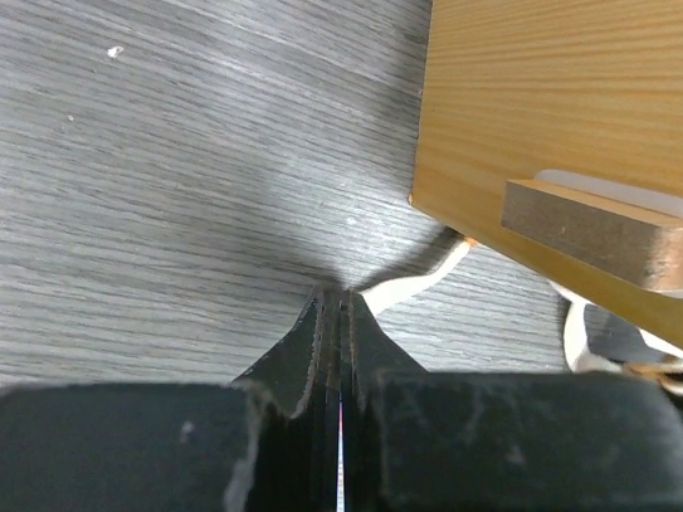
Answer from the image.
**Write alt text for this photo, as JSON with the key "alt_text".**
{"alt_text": "A dark gripper over a grey wood-grain surface, with a pale cord-like strip between its tips and a wooden box-like object at the upper right."}

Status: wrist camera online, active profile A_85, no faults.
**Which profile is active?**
The active profile is A_85.

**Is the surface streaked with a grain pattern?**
Yes, it has a streaky grain pattern.

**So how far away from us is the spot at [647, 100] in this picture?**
Roughly 74mm from the viewpoint.

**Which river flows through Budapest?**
The Danube

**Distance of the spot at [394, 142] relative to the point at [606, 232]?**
Around 82mm.

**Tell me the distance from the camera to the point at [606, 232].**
Depth: 71mm.

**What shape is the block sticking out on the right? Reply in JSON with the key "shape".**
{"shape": "rectangular"}

